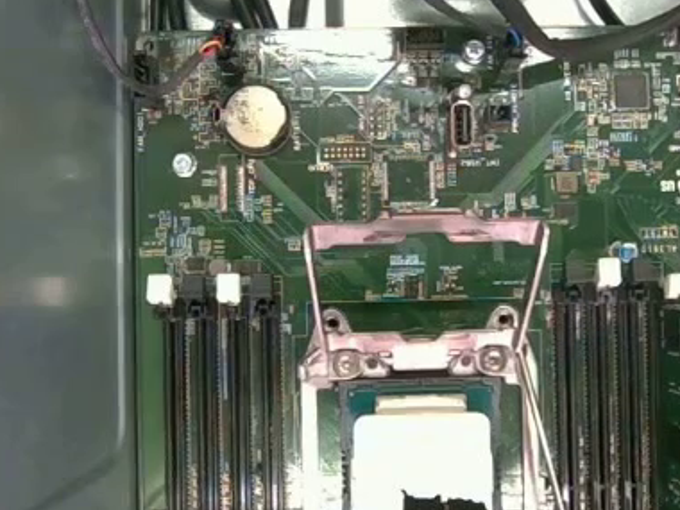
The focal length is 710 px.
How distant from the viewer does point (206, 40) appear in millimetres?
217

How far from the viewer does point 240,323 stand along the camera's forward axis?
229 mm

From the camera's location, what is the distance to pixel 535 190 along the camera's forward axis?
22.9cm

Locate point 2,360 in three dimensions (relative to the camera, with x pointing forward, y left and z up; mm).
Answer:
(161, 73, -23)

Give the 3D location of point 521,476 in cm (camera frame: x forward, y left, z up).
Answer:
(22.4, -5.9, -7.2)

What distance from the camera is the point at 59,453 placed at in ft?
0.61

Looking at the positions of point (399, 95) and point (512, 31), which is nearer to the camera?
point (512, 31)

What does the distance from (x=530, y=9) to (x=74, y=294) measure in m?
0.17

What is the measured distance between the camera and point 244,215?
235mm

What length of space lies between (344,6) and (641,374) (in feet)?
0.53

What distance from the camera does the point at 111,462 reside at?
21.9 cm

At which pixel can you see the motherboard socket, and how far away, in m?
[421, 467], 0.219 m

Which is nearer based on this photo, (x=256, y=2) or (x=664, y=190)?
(x=664, y=190)

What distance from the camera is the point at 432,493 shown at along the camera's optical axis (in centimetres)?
21.7

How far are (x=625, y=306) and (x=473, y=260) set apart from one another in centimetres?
5.1

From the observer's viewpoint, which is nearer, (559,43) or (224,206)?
(559,43)

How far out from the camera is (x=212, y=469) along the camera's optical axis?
9.05 inches

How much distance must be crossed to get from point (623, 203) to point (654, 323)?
0.04m
